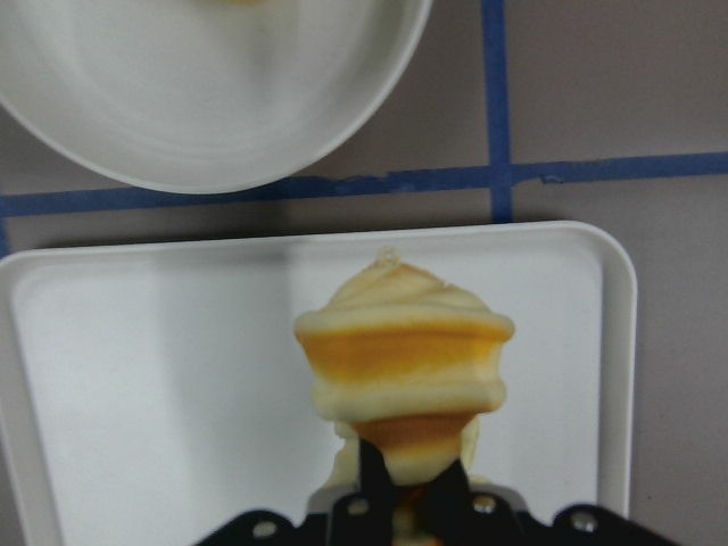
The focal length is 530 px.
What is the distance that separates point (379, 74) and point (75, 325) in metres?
0.187

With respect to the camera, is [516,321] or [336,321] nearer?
[336,321]

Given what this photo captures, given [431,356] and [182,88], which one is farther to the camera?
[182,88]

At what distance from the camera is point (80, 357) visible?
26.2 cm

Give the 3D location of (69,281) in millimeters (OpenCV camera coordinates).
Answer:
(-142, 4, 254)

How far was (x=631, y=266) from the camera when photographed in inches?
9.33

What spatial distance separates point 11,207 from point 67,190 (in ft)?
0.095

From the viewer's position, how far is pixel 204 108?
0.235 m

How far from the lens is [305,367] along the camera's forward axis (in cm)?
26.1

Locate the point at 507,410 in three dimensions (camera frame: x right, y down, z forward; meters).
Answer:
(0.070, 0.068, 0.264)

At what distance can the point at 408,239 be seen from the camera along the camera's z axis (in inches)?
9.65

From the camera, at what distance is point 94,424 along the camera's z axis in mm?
269

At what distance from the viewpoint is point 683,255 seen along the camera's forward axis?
249 millimetres

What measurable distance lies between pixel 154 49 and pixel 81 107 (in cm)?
4.1

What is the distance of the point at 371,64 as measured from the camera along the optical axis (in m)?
0.220

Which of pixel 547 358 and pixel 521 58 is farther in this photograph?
pixel 547 358

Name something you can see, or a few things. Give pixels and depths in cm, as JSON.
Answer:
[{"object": "bread", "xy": [404, 365], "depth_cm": 13.8}]

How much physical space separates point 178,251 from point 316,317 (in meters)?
0.132
